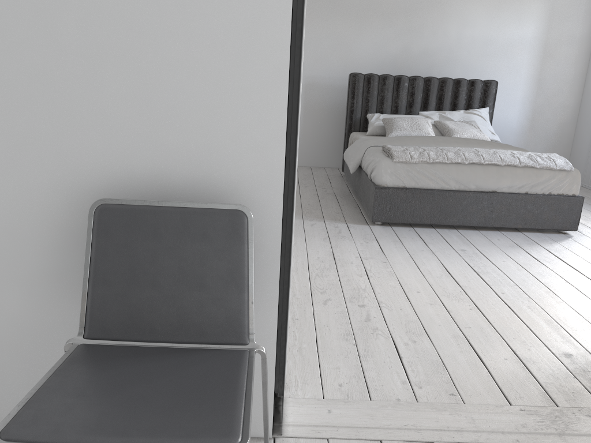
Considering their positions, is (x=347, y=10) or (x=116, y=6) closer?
(x=116, y=6)

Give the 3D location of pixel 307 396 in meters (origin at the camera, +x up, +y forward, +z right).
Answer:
(-0.64, 1.86, 0.04)

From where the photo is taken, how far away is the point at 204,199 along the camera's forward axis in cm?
142

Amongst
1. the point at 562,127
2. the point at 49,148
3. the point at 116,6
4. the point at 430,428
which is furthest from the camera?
the point at 562,127

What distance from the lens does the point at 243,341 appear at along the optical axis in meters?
1.33

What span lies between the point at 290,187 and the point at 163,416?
831 millimetres

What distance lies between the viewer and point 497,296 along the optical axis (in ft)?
9.30

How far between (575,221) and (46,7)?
13.1ft

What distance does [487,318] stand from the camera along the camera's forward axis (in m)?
2.56

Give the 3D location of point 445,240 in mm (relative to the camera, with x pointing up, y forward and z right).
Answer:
(-152, 3799, 1112)

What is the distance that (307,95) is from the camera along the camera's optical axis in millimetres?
6209

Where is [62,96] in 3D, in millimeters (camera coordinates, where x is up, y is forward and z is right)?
(323, 1341, -610)

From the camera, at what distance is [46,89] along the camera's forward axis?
133 centimetres

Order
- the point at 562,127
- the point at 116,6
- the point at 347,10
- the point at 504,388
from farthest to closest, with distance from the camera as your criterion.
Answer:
the point at 562,127 > the point at 347,10 > the point at 504,388 > the point at 116,6

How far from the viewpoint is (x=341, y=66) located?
612 cm

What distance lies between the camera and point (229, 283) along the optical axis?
4.33 feet

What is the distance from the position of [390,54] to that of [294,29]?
491 centimetres

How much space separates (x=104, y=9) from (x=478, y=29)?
5.69m

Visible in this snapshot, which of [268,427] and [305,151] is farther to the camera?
[305,151]

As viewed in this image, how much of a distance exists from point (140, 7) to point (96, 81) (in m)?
0.22

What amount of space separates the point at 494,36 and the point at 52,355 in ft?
19.8

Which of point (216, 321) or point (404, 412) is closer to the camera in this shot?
point (216, 321)

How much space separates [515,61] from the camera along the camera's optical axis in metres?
6.14
